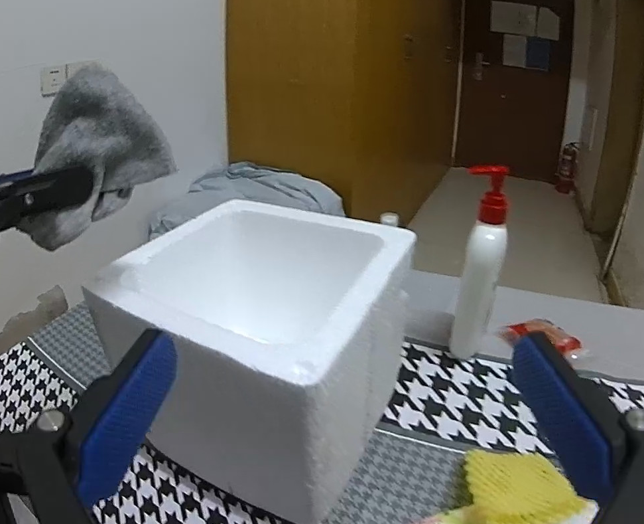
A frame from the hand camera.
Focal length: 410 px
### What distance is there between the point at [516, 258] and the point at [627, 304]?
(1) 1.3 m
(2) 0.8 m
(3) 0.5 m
(2)

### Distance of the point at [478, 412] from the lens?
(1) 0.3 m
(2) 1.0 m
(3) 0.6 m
(1)

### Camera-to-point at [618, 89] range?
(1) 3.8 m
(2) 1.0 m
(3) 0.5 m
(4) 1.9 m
(4)

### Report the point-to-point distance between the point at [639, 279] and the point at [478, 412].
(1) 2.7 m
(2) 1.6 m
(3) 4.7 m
(2)

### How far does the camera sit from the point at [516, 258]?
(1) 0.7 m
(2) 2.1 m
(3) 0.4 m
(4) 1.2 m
(2)

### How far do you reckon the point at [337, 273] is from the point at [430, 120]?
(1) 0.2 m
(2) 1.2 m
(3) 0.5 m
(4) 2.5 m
(4)

